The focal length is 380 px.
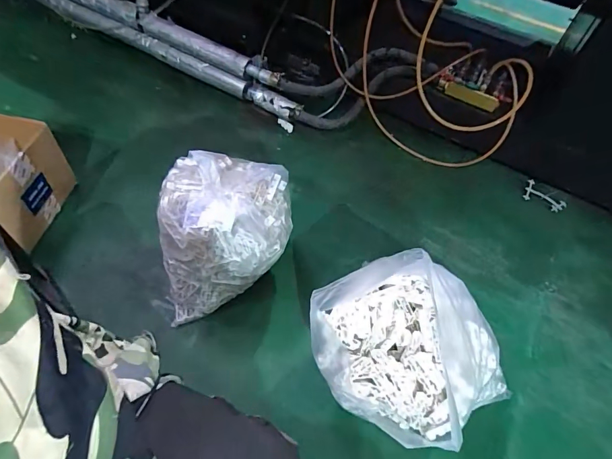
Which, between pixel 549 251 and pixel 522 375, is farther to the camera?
pixel 549 251

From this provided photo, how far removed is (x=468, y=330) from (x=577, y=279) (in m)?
0.683

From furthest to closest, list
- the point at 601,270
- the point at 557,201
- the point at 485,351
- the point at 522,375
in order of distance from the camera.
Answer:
the point at 557,201 > the point at 601,270 > the point at 522,375 > the point at 485,351

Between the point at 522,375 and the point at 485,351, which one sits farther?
the point at 522,375

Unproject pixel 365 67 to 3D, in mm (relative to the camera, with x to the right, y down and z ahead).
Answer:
(215, -582, 1377)

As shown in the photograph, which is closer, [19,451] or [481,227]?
[19,451]

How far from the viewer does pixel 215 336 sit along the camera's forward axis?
91.6 centimetres

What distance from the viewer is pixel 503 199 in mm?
1308

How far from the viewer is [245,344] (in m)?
0.913

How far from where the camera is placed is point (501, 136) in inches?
48.75

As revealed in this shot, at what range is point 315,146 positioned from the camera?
1.389 metres

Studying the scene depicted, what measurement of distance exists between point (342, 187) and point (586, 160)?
0.779 meters

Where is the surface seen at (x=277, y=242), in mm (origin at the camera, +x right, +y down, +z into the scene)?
(-65, 29, 856)

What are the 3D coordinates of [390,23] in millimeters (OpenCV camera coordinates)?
(306, -748, 1392)

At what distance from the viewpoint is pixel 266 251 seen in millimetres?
840

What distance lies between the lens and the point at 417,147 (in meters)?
1.434

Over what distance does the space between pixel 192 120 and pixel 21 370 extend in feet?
4.593

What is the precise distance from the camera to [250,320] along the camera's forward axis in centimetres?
94.3

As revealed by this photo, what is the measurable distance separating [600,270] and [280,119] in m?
1.164

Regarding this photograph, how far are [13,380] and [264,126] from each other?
131.5 cm

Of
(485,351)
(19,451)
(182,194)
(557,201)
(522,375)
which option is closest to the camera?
(19,451)

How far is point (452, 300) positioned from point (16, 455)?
66.4cm

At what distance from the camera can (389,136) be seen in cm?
143.9
